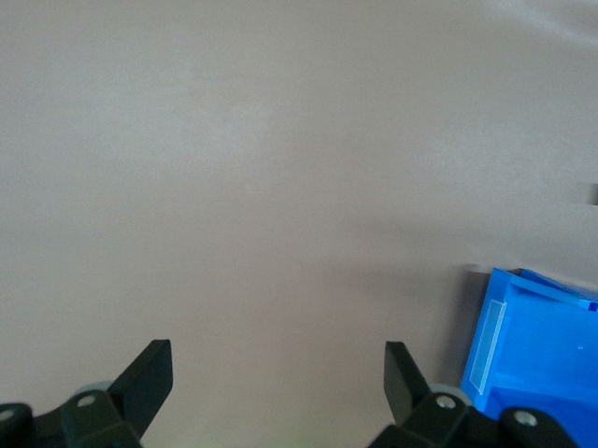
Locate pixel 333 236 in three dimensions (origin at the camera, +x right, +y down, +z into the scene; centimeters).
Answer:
(5.0, 1.4, 57.9)

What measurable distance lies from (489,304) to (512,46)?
39.8 centimetres

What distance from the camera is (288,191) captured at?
1.870 ft

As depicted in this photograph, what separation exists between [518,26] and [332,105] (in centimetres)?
30.0

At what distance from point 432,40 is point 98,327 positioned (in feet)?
2.311

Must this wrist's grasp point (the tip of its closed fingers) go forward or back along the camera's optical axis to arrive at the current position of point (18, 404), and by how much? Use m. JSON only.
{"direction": "back", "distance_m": 0.060}

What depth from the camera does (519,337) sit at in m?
0.585

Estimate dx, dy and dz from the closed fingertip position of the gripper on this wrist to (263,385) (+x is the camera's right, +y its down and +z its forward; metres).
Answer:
(-0.055, 0.208, 0.453)

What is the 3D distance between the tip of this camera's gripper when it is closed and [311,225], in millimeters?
419

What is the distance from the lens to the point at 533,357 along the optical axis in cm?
58.9

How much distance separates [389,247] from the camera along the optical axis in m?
0.579

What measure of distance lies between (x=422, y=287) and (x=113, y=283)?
0.507 m

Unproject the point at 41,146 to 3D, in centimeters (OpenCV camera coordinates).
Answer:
(-40.7, -12.8, 56.1)

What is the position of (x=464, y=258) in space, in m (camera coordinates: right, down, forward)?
(0.261, 0.048, 0.578)

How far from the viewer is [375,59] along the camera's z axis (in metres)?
0.541

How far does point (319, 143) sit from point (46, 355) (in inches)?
23.00

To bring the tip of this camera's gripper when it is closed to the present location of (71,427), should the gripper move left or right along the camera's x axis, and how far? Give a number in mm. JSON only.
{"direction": "left", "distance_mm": 51}

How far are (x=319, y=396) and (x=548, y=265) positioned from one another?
0.433 m

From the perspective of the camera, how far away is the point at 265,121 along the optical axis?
0.554 meters

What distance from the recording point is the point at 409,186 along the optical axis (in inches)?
22.30

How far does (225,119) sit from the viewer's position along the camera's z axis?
554 millimetres

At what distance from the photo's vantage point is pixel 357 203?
22.49 inches
